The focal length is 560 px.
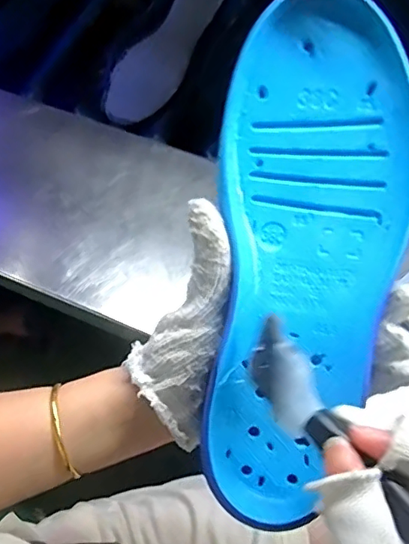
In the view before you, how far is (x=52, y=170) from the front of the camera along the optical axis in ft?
2.25

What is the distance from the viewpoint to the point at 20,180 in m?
0.69

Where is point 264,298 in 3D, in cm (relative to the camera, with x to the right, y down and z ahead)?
(3.1, 1.5, 30.4)

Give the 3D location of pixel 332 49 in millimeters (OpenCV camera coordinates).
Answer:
(61, -107, 309)

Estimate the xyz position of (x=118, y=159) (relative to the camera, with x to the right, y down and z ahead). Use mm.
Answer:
(-108, -134, 711)

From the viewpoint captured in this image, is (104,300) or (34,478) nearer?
(34,478)

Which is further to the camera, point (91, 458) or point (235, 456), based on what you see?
point (91, 458)

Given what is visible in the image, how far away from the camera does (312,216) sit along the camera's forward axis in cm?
31.4

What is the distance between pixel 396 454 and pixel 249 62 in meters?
0.20

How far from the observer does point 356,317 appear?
0.981ft

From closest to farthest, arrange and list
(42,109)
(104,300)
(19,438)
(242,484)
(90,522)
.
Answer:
1. (242,484)
2. (19,438)
3. (90,522)
4. (104,300)
5. (42,109)

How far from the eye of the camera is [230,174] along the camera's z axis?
31.2 centimetres

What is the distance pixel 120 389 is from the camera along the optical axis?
32.8 centimetres

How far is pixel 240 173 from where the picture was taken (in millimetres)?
313

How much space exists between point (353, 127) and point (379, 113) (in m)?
0.01

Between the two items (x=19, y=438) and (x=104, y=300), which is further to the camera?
(x=104, y=300)

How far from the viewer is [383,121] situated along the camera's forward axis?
308 mm

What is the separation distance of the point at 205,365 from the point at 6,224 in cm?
43.6

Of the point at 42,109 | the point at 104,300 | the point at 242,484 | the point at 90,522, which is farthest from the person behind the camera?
the point at 42,109

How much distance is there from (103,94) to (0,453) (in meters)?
0.58

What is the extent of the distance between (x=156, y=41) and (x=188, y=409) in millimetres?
608

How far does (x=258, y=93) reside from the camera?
1.032 feet

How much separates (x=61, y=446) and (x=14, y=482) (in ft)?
0.14
